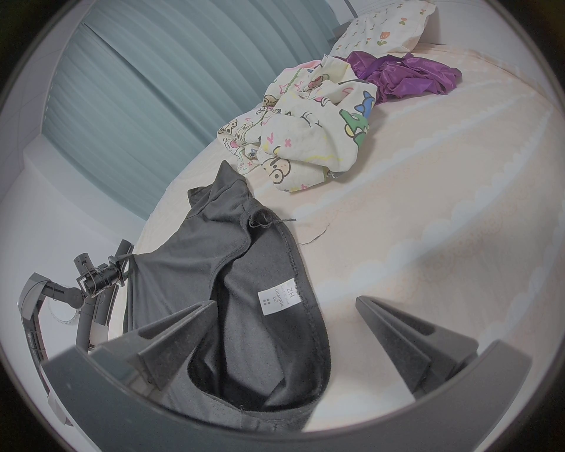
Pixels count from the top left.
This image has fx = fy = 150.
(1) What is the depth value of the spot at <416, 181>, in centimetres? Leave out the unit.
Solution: 9.7
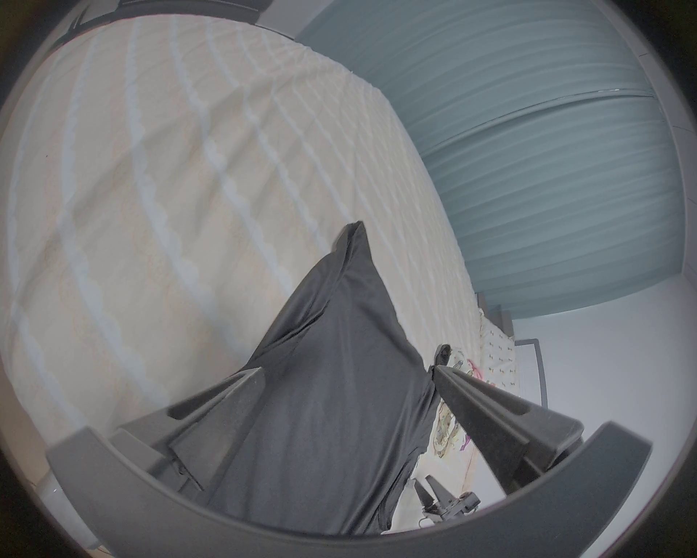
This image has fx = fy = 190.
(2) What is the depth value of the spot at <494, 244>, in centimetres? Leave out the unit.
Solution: 121.7
